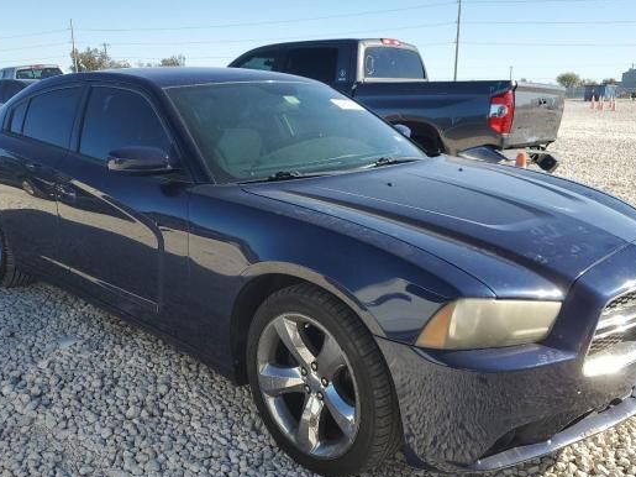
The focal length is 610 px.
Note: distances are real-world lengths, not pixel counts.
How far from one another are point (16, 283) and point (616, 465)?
4.03 m

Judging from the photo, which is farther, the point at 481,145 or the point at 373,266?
the point at 481,145

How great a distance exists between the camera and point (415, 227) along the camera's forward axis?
2.31m

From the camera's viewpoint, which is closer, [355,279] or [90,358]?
[355,279]

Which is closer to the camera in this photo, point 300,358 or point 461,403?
point 461,403

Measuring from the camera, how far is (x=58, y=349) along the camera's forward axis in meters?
3.56

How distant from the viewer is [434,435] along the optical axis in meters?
2.06

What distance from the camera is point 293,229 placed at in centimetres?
238

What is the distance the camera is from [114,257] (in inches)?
126

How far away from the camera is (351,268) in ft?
7.04

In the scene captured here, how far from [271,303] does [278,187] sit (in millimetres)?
579

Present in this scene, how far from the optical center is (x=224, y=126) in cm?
308

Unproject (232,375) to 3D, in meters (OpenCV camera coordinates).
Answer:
(-0.38, 0.62, 2.74)

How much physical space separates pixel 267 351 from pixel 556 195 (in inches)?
61.8

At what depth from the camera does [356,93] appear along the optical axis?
25.1ft

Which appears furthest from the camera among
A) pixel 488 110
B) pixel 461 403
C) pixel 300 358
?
pixel 488 110

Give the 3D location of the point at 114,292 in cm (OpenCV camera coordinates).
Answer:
(-109, 29, 326)

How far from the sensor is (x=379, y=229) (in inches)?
89.4

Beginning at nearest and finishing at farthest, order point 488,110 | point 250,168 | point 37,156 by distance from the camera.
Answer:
point 250,168 → point 37,156 → point 488,110

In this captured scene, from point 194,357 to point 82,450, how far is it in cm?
63

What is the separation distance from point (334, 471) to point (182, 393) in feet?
3.47

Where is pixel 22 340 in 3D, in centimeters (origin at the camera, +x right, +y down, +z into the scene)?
(-180, 62, 369)

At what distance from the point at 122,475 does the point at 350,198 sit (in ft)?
4.84
